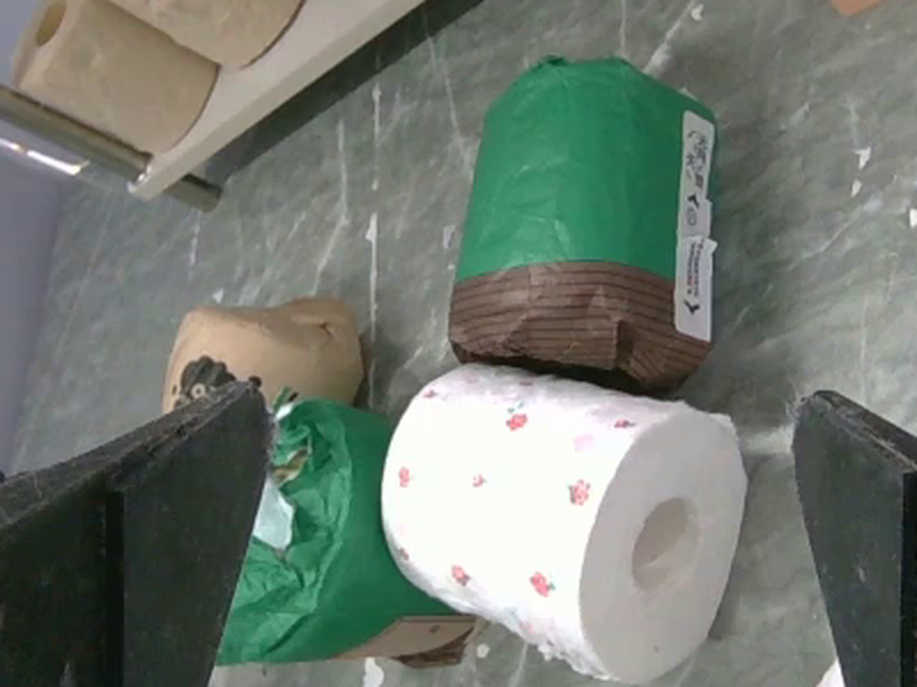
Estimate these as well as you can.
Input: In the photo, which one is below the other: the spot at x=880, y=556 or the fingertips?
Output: the spot at x=880, y=556
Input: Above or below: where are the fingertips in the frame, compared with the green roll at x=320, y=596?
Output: above
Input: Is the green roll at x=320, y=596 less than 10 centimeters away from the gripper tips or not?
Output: no
